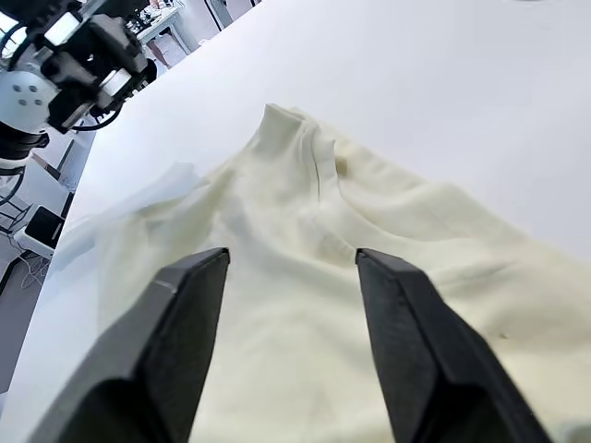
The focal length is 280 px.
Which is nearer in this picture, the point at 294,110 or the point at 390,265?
the point at 390,265

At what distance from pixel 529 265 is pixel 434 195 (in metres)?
0.056

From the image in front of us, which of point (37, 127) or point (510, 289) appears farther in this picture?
point (37, 127)

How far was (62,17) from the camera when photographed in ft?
0.580

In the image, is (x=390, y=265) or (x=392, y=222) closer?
(x=390, y=265)

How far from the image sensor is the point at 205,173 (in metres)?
0.294

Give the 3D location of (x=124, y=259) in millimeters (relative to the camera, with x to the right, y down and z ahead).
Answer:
(-159, 21, 262)

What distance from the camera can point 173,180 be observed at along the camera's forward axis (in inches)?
12.50

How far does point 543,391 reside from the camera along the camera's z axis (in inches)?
3.39

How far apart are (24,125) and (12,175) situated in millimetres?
70

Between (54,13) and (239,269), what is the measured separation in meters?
0.203

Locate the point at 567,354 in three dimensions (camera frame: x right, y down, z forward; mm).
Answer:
(89, 38, 90)

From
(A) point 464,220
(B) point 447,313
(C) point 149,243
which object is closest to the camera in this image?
(B) point 447,313

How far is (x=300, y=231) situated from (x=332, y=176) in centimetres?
4.9

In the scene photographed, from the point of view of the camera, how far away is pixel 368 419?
0.102 meters

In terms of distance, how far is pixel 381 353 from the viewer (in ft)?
0.256

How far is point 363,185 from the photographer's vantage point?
182 mm

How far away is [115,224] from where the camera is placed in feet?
1.017

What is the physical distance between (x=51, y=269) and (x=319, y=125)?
0.343 meters

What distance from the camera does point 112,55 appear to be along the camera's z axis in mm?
190

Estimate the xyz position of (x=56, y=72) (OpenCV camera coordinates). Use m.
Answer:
(-0.162, -0.112, 0.188)

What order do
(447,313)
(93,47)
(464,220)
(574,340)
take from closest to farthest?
(447,313), (574,340), (464,220), (93,47)

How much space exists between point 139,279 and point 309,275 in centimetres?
15.9
